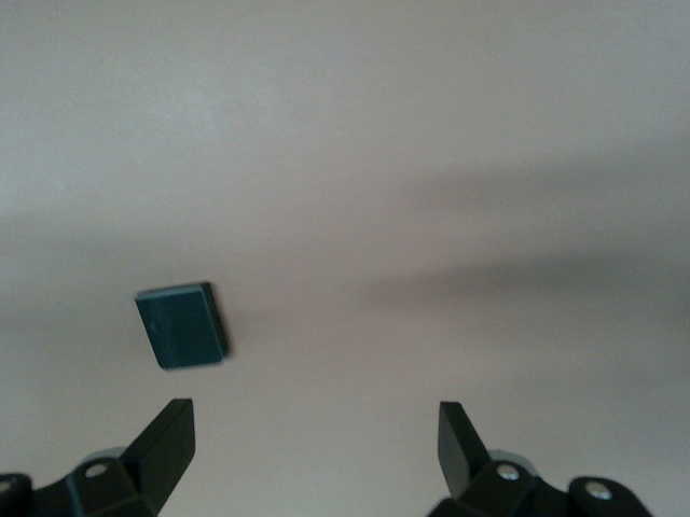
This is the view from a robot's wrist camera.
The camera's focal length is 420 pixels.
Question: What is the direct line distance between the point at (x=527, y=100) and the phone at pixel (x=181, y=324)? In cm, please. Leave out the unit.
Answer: 36.4

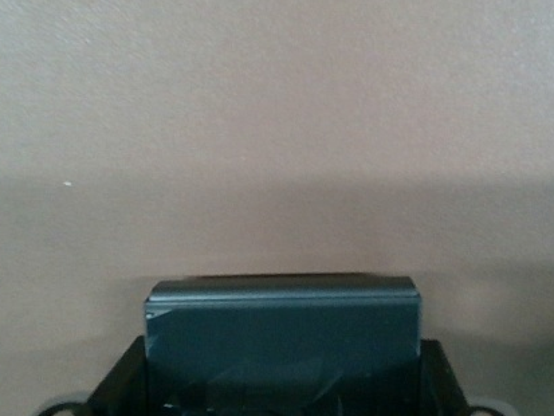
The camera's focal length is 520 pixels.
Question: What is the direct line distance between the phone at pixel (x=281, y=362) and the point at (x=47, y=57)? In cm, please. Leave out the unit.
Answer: 10.9

